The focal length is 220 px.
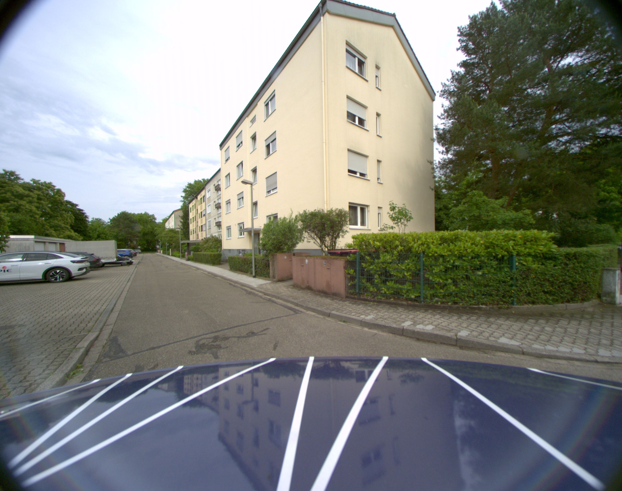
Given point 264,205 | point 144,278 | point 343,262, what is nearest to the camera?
point 343,262

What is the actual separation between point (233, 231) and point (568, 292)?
72.5 ft

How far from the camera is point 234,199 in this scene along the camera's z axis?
842 inches

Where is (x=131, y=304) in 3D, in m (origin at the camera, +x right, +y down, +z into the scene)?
(-5.56, 1.74, 6.70)

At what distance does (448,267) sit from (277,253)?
22.5 ft

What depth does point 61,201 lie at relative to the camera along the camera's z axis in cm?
3643

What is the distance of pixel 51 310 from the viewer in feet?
21.0

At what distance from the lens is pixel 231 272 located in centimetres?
1321

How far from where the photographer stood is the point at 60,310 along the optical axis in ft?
21.0

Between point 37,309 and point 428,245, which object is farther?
point 37,309

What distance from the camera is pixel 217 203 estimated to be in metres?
34.2

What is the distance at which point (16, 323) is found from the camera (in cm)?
530

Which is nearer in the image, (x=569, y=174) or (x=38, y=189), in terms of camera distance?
(x=569, y=174)

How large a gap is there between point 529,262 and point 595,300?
1.98 m

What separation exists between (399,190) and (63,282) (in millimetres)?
19122

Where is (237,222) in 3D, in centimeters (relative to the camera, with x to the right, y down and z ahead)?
(-721, -241, 2098)

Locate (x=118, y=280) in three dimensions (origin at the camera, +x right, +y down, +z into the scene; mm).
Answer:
(-10686, 1802, 12069)

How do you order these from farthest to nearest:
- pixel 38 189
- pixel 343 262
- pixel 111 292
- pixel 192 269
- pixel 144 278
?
pixel 38 189
pixel 192 269
pixel 144 278
pixel 111 292
pixel 343 262

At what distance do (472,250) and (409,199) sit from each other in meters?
11.1

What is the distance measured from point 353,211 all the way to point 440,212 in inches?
955

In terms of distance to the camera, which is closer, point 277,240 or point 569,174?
point 277,240

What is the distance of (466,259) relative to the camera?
182 inches

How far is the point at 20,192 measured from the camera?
31.3 meters
